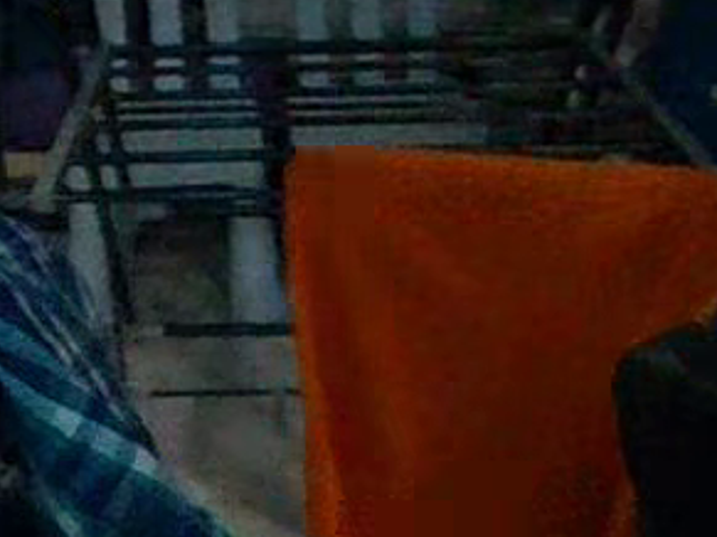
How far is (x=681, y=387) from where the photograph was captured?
9.4cm

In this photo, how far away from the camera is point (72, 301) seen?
0.103 meters

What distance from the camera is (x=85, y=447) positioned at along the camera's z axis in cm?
9.5

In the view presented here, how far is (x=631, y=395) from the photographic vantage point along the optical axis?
4.10 inches

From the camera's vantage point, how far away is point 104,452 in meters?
0.096

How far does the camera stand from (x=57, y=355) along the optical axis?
0.095 metres

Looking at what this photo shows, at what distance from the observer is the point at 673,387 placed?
0.095m

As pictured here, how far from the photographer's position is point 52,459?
95 millimetres
